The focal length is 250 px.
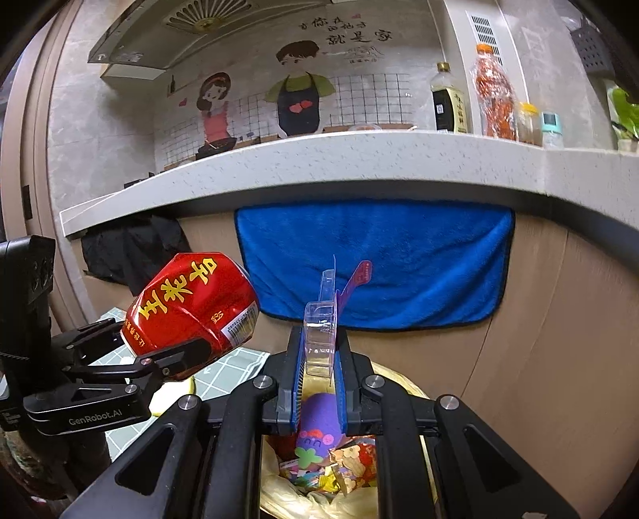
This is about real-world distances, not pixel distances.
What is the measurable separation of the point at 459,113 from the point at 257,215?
20.82 inches

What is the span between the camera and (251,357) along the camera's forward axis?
0.402 metres

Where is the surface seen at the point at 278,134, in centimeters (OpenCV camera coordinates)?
(-14.4, -50.3, 80.3)

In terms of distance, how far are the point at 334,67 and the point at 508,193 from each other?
76.8cm

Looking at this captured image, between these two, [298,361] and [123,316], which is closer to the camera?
[298,361]

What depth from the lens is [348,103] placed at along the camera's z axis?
0.689m

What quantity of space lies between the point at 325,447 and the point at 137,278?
1.592ft

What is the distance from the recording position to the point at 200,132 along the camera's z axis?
2.887 ft

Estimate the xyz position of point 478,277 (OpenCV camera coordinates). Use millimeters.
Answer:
(194, 9, 252)

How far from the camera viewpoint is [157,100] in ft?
2.788

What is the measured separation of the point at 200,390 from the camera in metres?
0.335

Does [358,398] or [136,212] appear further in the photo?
[136,212]

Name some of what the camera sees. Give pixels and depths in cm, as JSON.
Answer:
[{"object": "can", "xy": [191, 303], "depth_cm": 15.8}]

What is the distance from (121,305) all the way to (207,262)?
0.682 m

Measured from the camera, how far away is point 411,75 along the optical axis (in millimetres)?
580

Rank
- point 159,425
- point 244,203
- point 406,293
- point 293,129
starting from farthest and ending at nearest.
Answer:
point 293,129 > point 244,203 > point 406,293 > point 159,425

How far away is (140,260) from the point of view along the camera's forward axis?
433 mm

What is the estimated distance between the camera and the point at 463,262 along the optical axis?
0.828 feet
